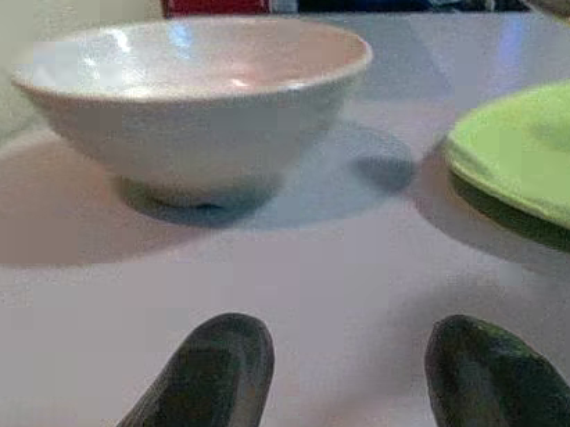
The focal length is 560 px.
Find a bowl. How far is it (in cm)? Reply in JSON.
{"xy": [266, 94], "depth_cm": 20.2}
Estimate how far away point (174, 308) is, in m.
0.222
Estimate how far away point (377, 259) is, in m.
0.247
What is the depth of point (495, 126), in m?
0.346
